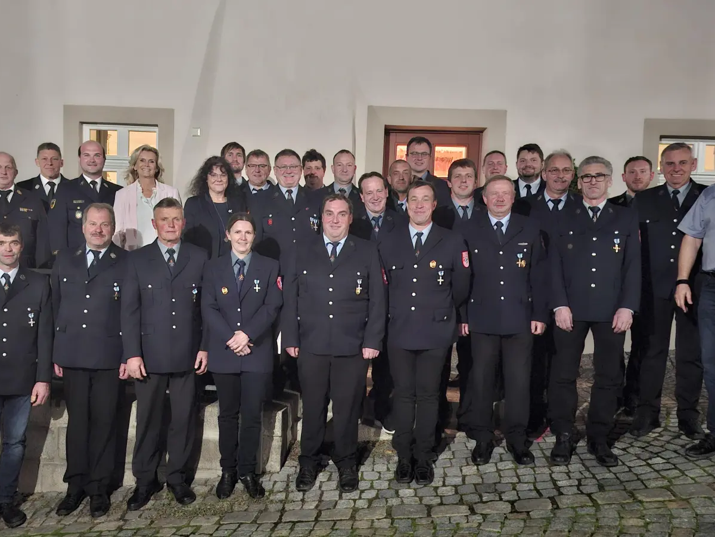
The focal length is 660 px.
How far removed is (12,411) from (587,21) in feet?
21.9

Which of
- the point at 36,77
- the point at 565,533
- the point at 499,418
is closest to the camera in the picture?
the point at 565,533

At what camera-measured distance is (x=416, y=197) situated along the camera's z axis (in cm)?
416

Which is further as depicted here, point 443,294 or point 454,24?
point 454,24

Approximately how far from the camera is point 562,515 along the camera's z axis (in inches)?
143

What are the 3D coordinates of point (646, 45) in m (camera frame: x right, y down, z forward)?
(3.15, -2.43, 7.31)

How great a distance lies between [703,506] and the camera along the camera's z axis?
11.9 ft

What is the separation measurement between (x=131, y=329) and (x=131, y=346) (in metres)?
0.10

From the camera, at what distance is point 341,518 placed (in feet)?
12.4

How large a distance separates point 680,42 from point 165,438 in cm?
667

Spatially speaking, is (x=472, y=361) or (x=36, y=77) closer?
(x=472, y=361)

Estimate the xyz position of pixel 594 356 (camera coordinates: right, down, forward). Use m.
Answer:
(1.56, 0.58, 4.40)

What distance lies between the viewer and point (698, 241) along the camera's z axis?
432cm

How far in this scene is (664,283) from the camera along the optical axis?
4694 mm

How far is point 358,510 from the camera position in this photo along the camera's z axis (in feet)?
12.6

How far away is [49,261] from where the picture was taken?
500 cm

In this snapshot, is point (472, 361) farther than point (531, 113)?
No

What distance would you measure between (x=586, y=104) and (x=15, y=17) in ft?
20.5

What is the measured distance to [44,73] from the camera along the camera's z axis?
7.10 m

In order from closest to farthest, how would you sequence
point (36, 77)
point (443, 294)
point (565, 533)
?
point (565, 533) → point (443, 294) → point (36, 77)

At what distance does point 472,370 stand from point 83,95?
5.25m

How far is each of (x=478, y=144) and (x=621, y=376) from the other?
12.1ft

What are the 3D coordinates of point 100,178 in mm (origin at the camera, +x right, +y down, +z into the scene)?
(-2031, -710, 5217)
